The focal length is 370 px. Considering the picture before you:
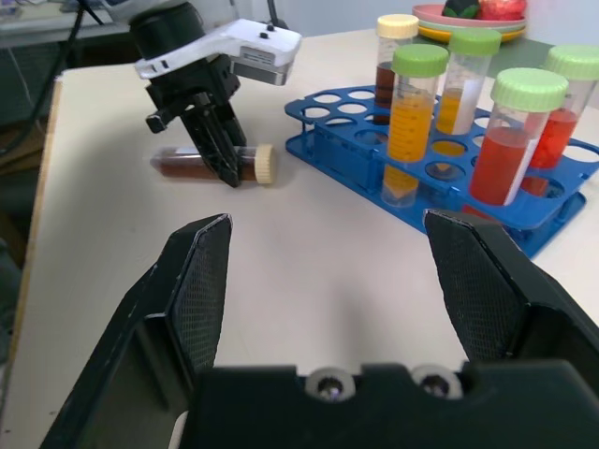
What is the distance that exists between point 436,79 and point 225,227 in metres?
0.194

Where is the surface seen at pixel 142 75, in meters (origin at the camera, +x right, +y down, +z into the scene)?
(-0.108, -0.105, 0.261)

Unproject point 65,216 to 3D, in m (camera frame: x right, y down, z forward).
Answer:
(-0.192, -0.006, 0.306)

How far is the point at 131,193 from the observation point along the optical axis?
0.328m

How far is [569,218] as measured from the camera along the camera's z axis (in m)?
0.272

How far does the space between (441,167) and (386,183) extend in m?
0.041

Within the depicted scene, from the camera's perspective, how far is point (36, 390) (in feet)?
0.637

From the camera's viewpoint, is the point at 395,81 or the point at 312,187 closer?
the point at 395,81

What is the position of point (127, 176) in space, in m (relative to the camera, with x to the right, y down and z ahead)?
(-0.158, -0.045, 0.348)

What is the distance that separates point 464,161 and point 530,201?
0.171ft

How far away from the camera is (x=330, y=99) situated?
0.411m

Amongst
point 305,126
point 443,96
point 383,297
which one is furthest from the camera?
point 305,126

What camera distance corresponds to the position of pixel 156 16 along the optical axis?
0.242m

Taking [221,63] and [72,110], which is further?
[72,110]

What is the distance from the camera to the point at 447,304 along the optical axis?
0.092 m

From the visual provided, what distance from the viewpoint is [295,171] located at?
0.344 metres

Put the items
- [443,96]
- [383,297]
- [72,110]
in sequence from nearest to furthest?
[383,297] < [443,96] < [72,110]

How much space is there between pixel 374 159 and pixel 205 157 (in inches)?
5.32

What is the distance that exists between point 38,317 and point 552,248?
1.119ft

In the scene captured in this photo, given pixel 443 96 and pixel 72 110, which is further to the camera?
pixel 72 110

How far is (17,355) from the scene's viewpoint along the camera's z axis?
21.1 centimetres

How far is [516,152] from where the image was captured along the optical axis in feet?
0.657

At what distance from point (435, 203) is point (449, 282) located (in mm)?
202
